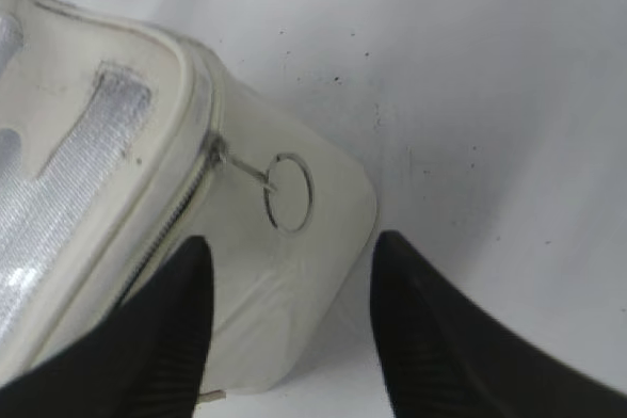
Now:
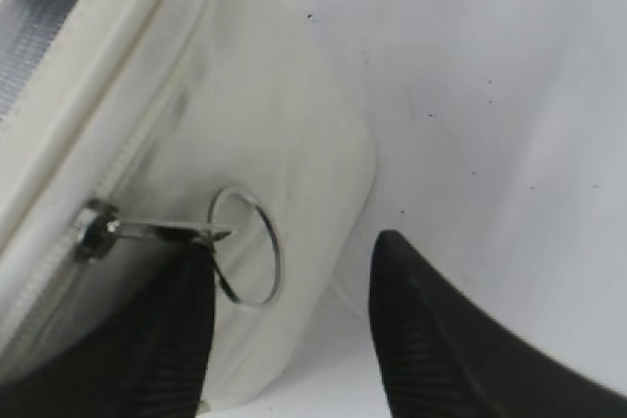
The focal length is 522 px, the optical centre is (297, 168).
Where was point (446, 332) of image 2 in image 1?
on the gripper
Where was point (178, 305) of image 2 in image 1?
on the gripper
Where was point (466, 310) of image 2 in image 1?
on the gripper
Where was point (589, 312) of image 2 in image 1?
hidden
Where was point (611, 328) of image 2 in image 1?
hidden
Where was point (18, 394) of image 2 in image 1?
on the gripper
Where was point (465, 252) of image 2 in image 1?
hidden
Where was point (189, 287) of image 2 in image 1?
on the gripper
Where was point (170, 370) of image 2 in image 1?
on the gripper
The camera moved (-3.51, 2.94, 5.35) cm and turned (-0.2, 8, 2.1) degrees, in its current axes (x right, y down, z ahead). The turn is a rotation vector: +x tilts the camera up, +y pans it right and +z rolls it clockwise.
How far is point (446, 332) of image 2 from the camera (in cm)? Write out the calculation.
In image 1: it moves with the camera, so can't triangulate
Depth ≈ 7.8 cm
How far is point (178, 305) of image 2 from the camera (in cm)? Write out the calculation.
In image 1: it moves with the camera, so can't triangulate
Depth ≈ 9.0 cm
